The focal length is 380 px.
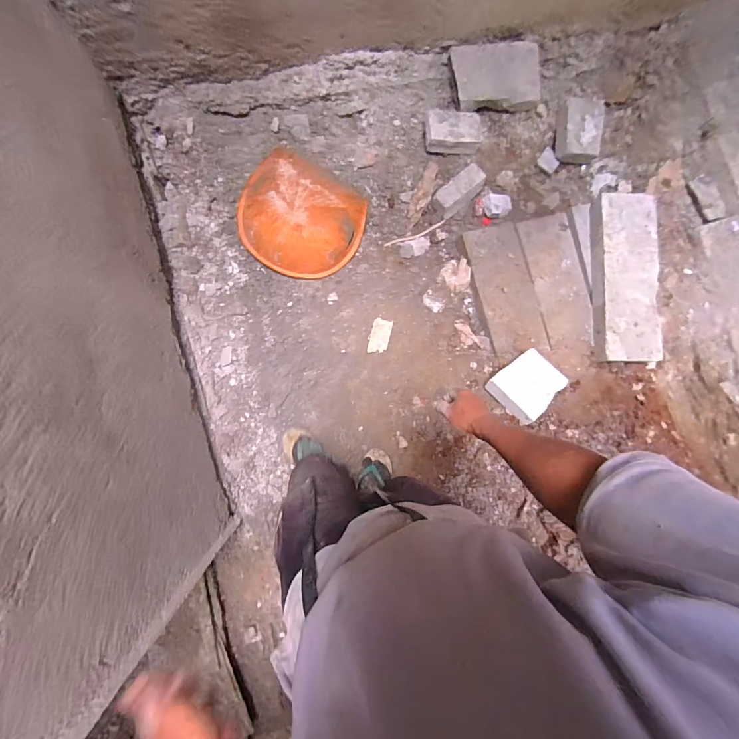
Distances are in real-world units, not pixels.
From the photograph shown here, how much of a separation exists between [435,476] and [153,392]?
83.6 centimetres

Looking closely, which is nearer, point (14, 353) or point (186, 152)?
point (14, 353)

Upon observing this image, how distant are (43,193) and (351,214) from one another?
80.0cm

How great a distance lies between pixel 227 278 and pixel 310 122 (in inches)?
23.76

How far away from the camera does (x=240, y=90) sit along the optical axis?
121.6 cm

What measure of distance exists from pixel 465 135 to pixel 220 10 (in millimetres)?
804

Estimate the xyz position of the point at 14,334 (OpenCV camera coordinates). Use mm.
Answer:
(-511, -50, 543)

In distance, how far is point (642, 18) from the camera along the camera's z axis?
1.262 metres

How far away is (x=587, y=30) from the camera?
1277 mm

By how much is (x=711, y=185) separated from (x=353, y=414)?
1.565 meters

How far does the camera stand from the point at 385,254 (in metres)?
1.343

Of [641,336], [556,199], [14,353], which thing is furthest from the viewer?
[556,199]

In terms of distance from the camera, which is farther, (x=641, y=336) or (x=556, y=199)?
(x=556, y=199)

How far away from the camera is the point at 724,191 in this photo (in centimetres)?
138.7

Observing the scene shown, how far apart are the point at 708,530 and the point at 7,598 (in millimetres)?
675

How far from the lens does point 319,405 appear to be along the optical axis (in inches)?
49.23

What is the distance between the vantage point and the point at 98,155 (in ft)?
3.093

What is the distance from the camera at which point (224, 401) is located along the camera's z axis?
4.074 feet

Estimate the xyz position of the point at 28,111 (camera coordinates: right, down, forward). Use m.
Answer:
(-0.647, -0.490, 0.715)

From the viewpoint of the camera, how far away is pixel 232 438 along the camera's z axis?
1236 mm

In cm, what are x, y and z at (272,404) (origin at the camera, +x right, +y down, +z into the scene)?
(-32.4, 11.7, 126.4)

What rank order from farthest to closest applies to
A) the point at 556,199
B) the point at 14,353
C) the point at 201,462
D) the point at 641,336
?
1. the point at 556,199
2. the point at 641,336
3. the point at 201,462
4. the point at 14,353

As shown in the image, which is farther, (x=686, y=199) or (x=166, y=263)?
(x=686, y=199)
